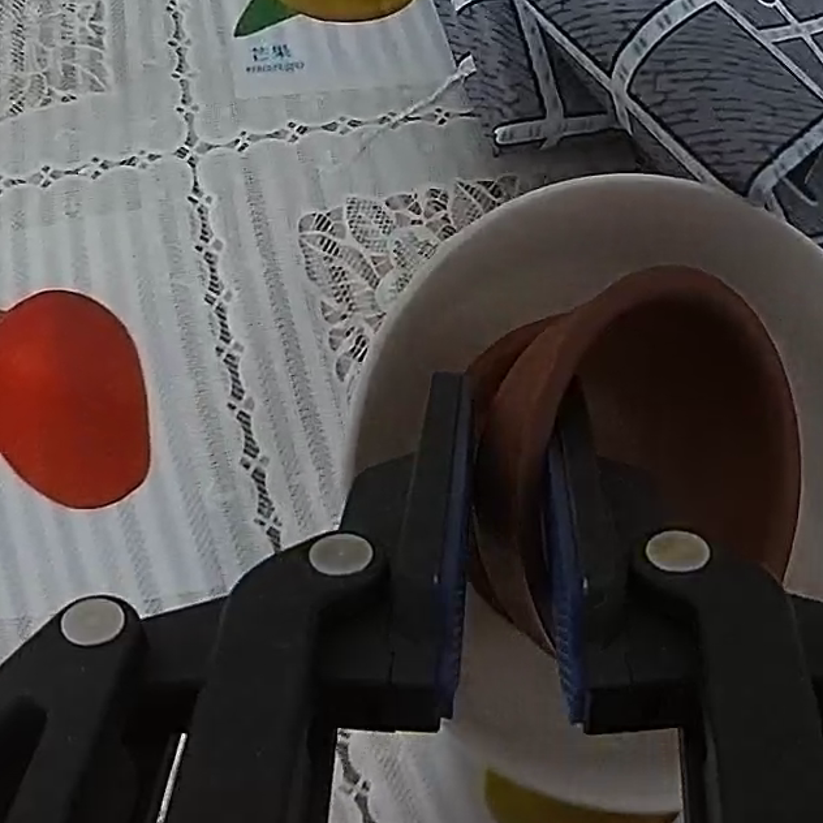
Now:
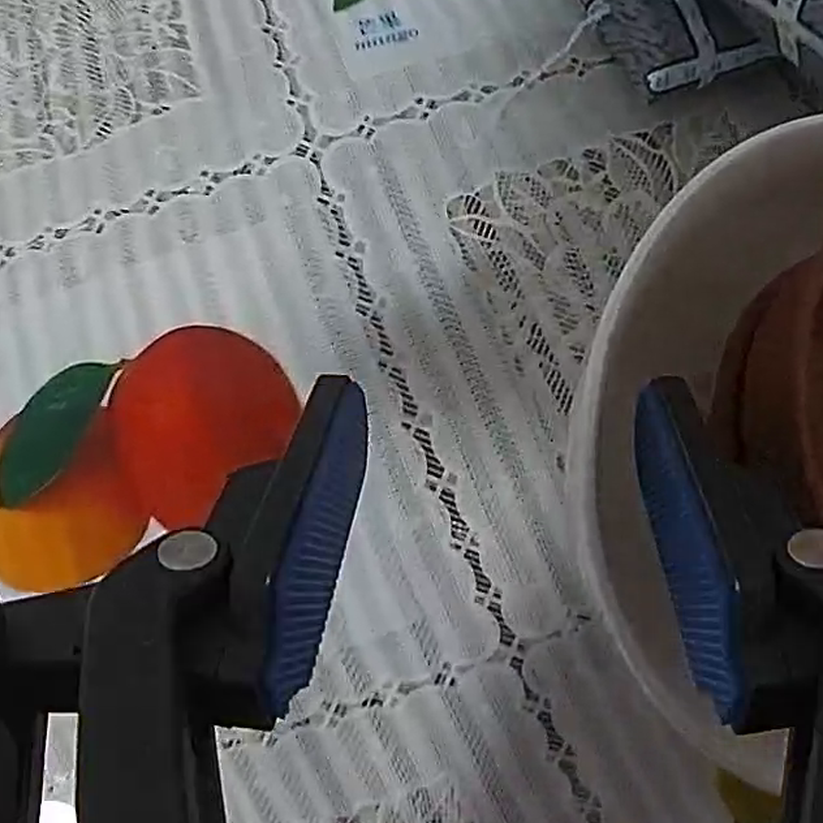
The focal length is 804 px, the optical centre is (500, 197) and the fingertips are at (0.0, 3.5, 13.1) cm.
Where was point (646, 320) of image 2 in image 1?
[431, 337]
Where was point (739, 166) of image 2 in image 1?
[533, 202]
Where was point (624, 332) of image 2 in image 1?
[403, 344]
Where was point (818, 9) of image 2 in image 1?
[645, 83]
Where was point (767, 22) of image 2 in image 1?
[605, 93]
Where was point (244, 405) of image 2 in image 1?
[94, 367]
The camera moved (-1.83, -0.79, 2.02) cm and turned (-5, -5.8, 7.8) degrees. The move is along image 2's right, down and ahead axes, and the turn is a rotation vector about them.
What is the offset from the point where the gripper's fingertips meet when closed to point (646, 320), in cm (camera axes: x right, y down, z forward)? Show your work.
In image 1: (431, 337)
Lens distortion: small
With the camera's turn undone = (431, 337) rotated by (5, 5.8, -7.8) degrees = (527, 268)
Parallax in x = 527 − 646 = -119 px
Pixels from centre = 527 − 500 = 27 px
Depth = (focal length × move right − pixels from centre × move ahead) ÷ parallax = (804 × (-1.83) − 27 × 2.02) ÷ (-119) = (-1471.32 − 54.54) ÷ (-119) = -1525.86 ÷ (-119) = 12.8 cm
Right of the camera = (x − centre x) × depth ÷ focal length = (646 − 500) × 12.8 ÷ 804 = 2.3 cm
Down from the camera = (y − centre y) × depth ÷ focal length = (320 − 197) × 12.8 ÷ 804 = 2.0 cm
Offset = (right, down, depth) − fingertips = (2.3, 2.0, 12.8) − (0.0, 3.5, 13.1) = (2.3, -1.5, -0.3) cm
If I closed now, would that point be between the fingertips? maybe
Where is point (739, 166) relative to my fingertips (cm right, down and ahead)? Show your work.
In image 1: (533, 202)
Lens distortion: small
With the camera's turn undone = (533, 202) rotated by (5, 5.8, -7.8) degrees = (611, 121)
Parallax in x = 611 − 739 = -128 px
Pixels from centre = 611 − 500 = 111 px
Depth = (focal length × move right − pixels from centre × move ahead) ÷ parallax = (804 × (-1.83) − 111 × 2.02) ÷ (-128) = (-1471.32 − 224.22) ÷ (-128) = -1695.54 ÷ (-128) = 13.2 cm
Right of the camera = (x − centre x) × depth ÷ focal length = (739 − 500) × 13.2 ÷ 804 = 3.9 cm
Down from the camera = (y − centre y) × depth ÷ focal length = (166 − 197) × 13.2 ÷ 804 = -0.5 cm
Offset = (right, down, depth) − fingertips = (3.9, -0.5, 13.2) − (0.0, 3.5, 13.1) = (3.9, -4.0, 0.1) cm
If I closed now, would that point be between the fingertips? no
